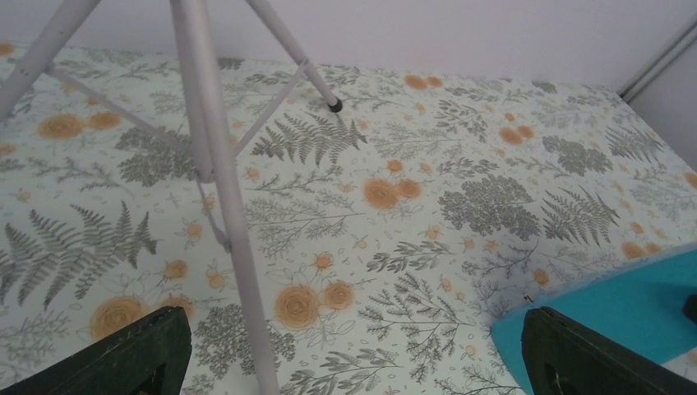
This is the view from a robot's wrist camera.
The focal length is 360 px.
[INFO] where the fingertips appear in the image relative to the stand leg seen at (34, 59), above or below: below
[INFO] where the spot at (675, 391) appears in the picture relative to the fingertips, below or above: below
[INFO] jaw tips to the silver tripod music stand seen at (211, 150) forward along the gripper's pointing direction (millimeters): 122
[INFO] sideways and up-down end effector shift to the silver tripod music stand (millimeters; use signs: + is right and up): [-82, +10]
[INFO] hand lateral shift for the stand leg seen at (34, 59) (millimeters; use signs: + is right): -231
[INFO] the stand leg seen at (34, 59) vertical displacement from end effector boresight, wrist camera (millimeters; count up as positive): +54
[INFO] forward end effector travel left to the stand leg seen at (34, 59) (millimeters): 197
